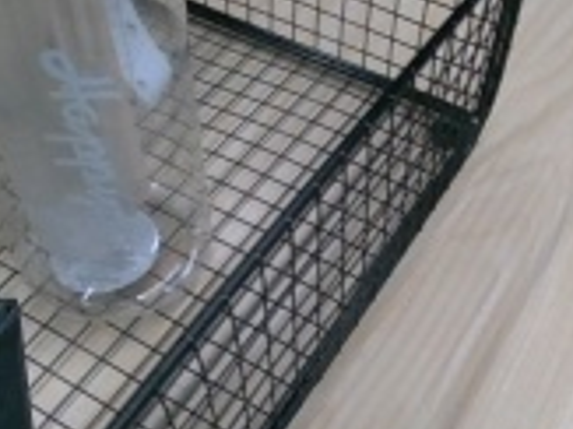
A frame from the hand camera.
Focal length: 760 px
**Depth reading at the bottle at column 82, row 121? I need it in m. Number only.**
0.204

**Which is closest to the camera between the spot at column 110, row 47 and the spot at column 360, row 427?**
spot at column 110, row 47

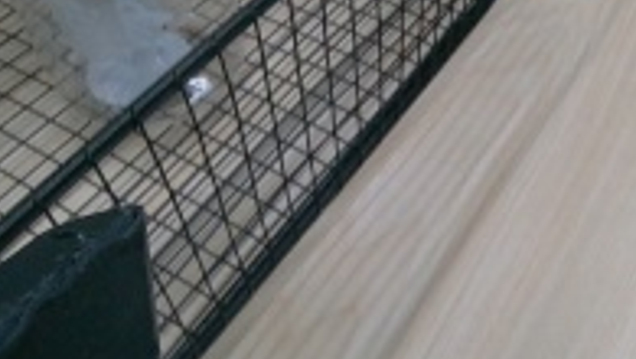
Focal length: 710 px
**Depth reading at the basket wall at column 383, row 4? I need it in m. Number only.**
0.324

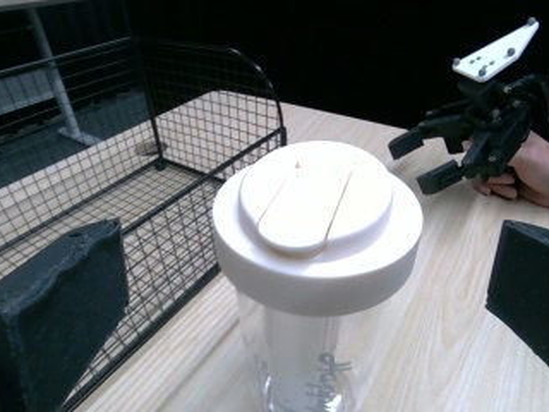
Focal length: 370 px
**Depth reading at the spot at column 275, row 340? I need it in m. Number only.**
0.156

